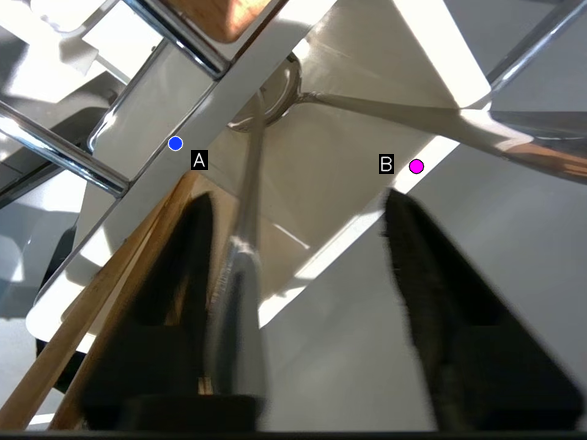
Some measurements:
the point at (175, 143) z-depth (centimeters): 11
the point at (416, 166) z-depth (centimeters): 15
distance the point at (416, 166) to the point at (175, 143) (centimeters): 9
